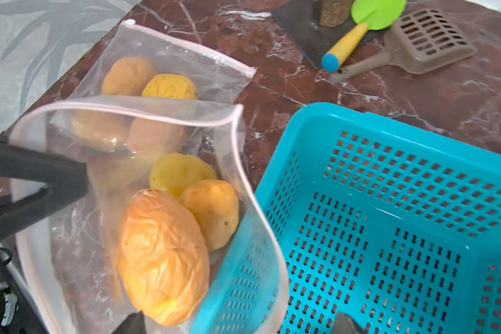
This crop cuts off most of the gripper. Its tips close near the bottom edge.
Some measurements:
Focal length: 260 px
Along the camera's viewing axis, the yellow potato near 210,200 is 21cm out.
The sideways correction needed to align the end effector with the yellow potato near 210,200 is 2cm left.
